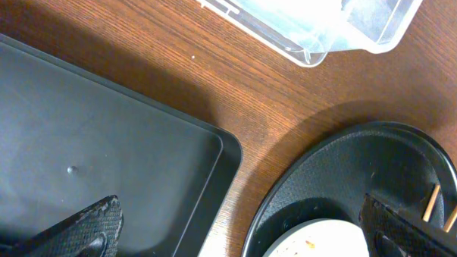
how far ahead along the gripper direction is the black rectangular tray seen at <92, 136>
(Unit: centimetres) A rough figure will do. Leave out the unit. 13
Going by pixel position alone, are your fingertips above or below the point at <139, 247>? above
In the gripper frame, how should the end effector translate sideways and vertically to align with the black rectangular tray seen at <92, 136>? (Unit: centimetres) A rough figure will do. left by 14 / down by 4
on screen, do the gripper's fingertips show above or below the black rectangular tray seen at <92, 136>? below
